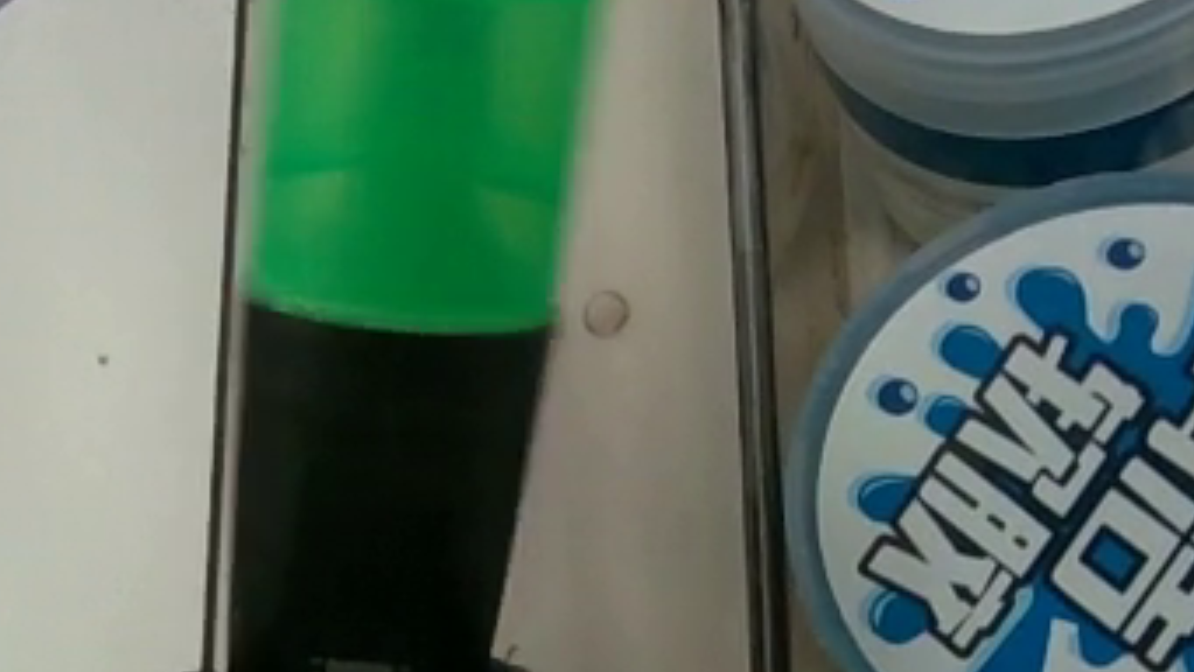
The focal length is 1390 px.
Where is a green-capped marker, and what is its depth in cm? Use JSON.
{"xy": [435, 15], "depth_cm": 10.1}
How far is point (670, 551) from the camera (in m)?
0.225
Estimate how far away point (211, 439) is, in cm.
27.7
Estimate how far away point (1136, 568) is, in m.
0.129
